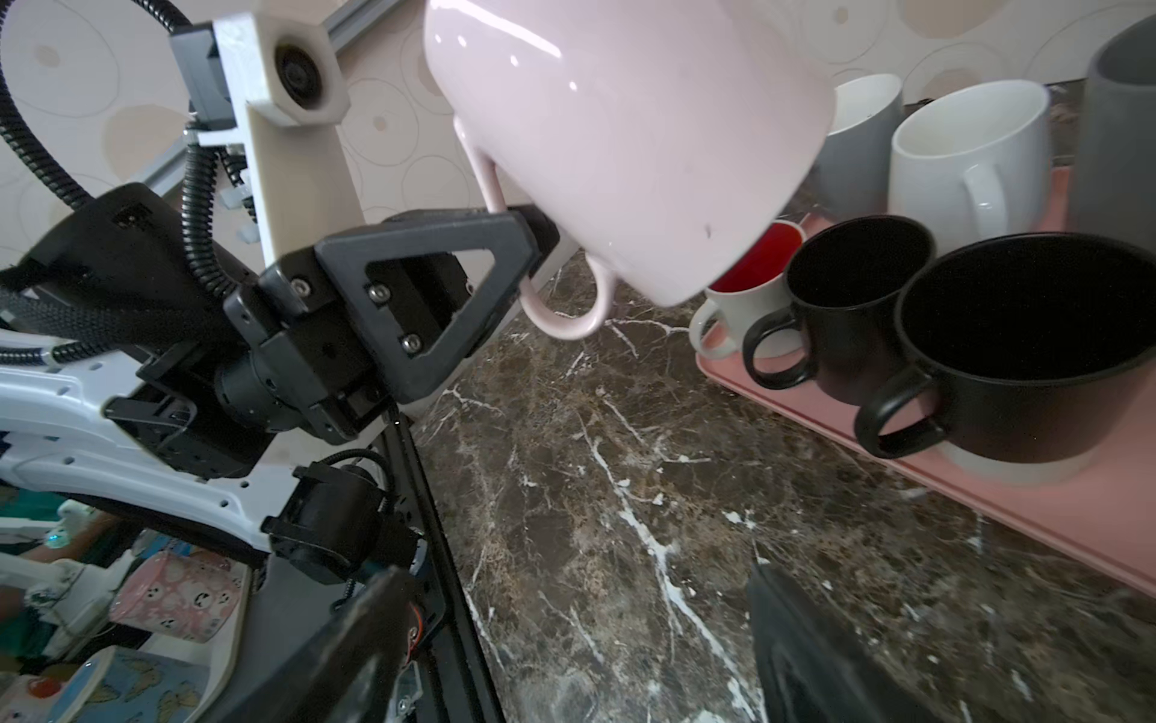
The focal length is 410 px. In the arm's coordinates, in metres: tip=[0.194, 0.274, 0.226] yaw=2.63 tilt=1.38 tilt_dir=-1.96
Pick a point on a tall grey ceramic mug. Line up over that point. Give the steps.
Tall grey ceramic mug: at (852, 164)
Spot straight below the gripper: below the picture
Gap right in the picture ≈ 0.203 m
Gap up in the picture ≈ 0.326 m
Picture right, in the arm's axes = (cos(yaw), sin(yaw)) = (cos(2.63), sin(2.63)) = (-0.872, 0.490)
Picture up, in the arm's axes = (-sin(yaw), cos(yaw)) = (-0.490, -0.872)
Move = gap right · picture right + gap up · picture up = 0.203 · (-0.872, 0.490) + 0.326 · (-0.490, -0.872) = (-0.337, -0.185) m
New position = tip + move = (0.194, 0.274) + (-0.337, -0.185) = (-0.143, 0.089) m
Distance to move = √((-0.337)² + (-0.185)²) = 0.384 m
Lined up already (within 0.02 m)? 0.384 ≥ 0.02, so no
